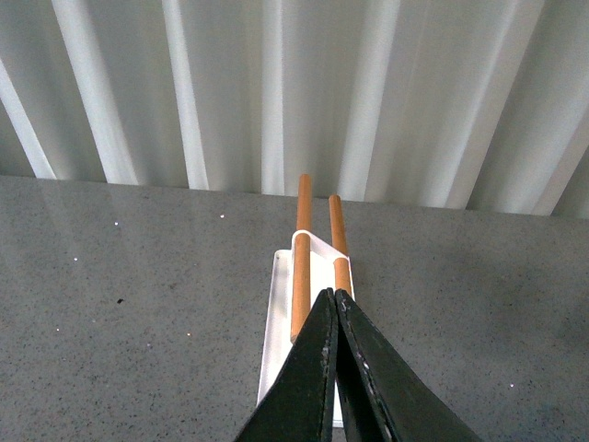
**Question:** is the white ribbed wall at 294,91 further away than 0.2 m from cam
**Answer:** yes

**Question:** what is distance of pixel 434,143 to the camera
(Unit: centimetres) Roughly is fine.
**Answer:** 63 cm

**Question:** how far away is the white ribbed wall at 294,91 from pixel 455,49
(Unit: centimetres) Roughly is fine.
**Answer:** 24 cm

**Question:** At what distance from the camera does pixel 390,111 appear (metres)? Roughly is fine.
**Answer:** 0.58 m

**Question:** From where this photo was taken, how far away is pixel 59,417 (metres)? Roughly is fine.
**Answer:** 0.33 m

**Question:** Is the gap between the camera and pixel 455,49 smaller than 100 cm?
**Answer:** yes

